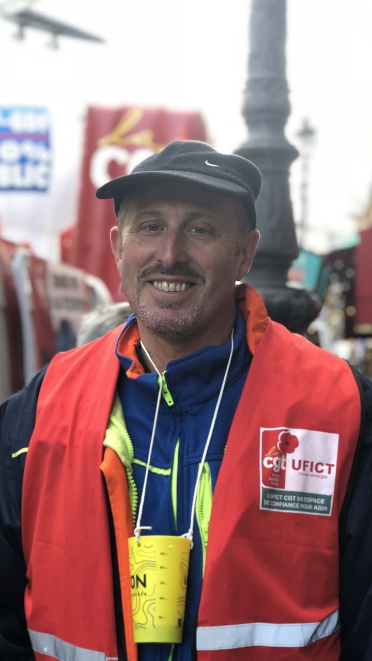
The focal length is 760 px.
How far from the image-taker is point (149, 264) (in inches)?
85.2

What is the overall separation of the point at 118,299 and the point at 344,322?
11502 mm

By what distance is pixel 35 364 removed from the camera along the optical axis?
5.21 m

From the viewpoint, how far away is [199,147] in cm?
218

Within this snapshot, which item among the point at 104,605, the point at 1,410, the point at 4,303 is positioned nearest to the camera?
the point at 104,605

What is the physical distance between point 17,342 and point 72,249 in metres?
3.54

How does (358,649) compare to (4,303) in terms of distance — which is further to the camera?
(4,303)

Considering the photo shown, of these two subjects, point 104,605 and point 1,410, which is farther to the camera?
point 1,410

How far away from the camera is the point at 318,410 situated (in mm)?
2064

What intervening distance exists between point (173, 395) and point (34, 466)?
44cm

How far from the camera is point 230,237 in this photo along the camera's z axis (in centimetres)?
221

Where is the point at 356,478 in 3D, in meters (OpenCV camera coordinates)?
(0.45, 0.40, 2.03)

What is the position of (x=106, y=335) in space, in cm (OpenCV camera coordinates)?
(-26, 2, 244)

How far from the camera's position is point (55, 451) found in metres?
2.11

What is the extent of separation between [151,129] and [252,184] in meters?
6.54

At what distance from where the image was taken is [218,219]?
2.17m

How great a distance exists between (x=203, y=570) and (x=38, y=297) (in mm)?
3640

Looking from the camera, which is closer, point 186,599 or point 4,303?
point 186,599

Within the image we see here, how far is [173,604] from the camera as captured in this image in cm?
192

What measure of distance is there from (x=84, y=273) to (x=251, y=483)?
265 inches

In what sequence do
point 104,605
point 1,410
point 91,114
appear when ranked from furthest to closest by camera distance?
1. point 91,114
2. point 1,410
3. point 104,605

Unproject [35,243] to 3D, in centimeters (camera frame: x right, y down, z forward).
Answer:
(-176, -102, 895)

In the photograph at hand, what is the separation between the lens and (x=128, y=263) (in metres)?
2.21
